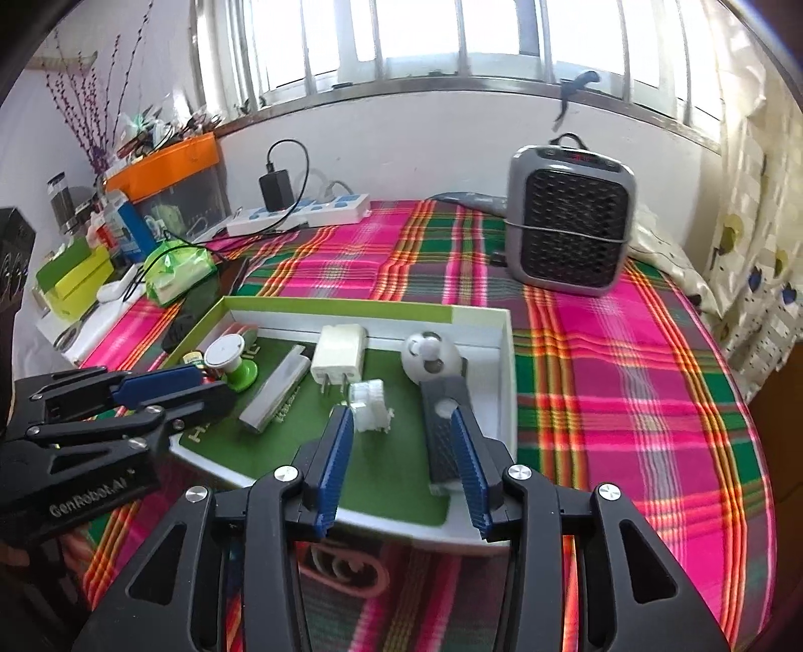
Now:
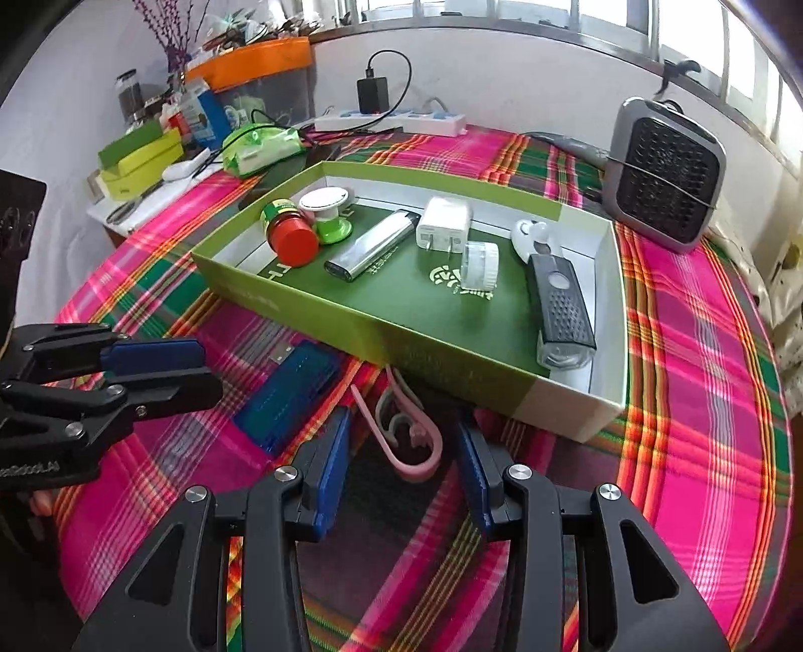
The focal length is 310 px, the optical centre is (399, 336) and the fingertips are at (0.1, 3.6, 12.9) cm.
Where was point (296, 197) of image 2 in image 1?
[204, 345]
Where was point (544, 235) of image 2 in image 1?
[434, 351]
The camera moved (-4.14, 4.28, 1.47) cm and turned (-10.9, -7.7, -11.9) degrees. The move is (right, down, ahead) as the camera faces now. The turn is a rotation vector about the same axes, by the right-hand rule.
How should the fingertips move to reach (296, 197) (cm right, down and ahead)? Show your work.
In image 1: (204, 345)
Lens distortion: too large to triangulate
Depth ≈ 22.6 cm
Right of the camera ≈ -8.5 cm
Down from the camera ≈ -11.4 cm
From the fingertips = (right, down, depth) − fingertips = (-8.5, -11.4, 22.6) − (0.1, 3.6, 12.9) = (-8.6, -15.0, 9.7) cm
Would closing now pinch that exact spot? no
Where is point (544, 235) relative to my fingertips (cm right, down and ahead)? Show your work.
In image 1: (434, 351)
Lens distortion: too large to triangulate
Depth ≈ 16.7 cm
Right of the camera ≈ 8.9 cm
Down from the camera ≈ -6.2 cm
From the fingertips = (right, down, depth) − fingertips = (8.9, -6.2, 16.7) − (0.1, 3.6, 12.9) = (8.8, -9.8, 3.8) cm
Would closing now pinch that exact spot? no
